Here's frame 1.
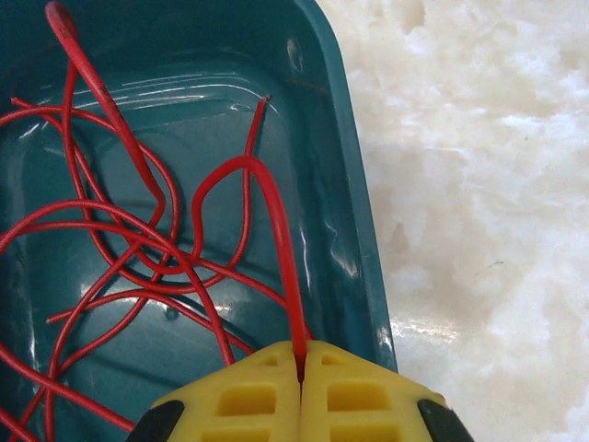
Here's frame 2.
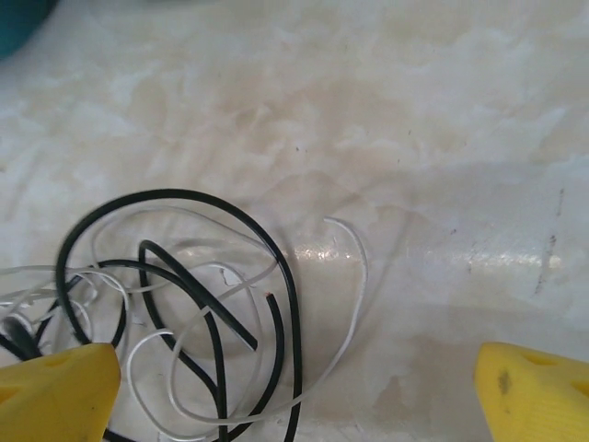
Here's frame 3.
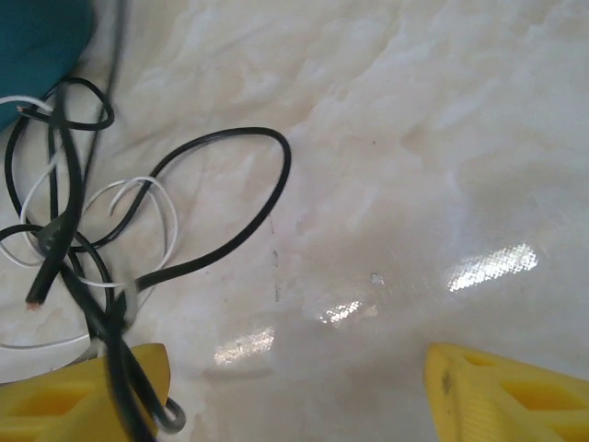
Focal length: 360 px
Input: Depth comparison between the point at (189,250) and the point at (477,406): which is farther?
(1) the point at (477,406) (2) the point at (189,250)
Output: (2) the point at (189,250)
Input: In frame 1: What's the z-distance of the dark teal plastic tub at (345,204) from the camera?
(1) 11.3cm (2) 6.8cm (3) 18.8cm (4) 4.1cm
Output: (1) 11.3cm
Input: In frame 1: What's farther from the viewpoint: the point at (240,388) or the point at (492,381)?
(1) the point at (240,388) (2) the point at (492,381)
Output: (2) the point at (492,381)
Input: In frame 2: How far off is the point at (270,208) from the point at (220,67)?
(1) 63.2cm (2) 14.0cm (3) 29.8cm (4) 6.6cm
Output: (4) 6.6cm
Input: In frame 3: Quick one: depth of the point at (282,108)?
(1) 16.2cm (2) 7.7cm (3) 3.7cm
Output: (1) 16.2cm
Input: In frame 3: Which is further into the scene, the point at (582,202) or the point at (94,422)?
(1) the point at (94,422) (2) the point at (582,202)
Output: (2) the point at (582,202)
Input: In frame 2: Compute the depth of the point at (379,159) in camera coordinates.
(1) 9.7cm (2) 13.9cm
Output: (2) 13.9cm
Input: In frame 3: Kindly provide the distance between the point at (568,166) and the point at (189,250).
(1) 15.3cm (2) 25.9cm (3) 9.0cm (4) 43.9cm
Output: (1) 15.3cm
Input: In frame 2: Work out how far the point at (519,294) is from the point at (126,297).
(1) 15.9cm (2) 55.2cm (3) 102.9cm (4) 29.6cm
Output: (1) 15.9cm
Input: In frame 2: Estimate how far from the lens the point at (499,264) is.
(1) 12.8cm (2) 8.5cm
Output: (1) 12.8cm
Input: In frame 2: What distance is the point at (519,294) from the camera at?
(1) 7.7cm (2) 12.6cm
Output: (2) 12.6cm
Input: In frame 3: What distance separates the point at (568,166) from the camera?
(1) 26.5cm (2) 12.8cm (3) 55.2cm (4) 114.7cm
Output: (2) 12.8cm
